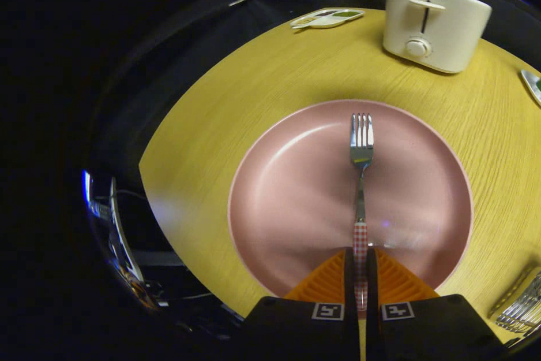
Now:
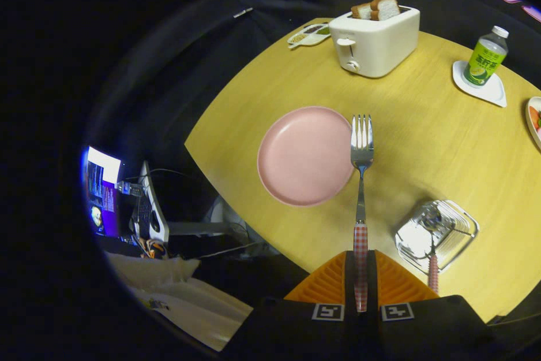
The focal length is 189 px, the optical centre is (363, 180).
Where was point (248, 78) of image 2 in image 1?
[229, 68]
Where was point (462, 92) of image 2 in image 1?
out of view
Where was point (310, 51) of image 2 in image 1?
[323, 33]
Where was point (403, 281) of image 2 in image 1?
on the gripper
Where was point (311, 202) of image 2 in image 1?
hidden
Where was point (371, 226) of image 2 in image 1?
hidden
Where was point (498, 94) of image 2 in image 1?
out of view
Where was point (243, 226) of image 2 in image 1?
hidden
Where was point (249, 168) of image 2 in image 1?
[218, 226]
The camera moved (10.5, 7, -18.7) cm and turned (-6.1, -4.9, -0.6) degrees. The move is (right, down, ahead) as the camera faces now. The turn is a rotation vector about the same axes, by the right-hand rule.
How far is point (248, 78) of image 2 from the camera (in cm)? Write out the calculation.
In image 1: (229, 68)
Lens distortion: too large to triangulate
Depth by eye ≈ 43.5 cm
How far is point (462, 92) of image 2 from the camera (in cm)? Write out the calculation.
In image 1: out of view, so can't triangulate
Depth by eye ≈ 33.1 cm
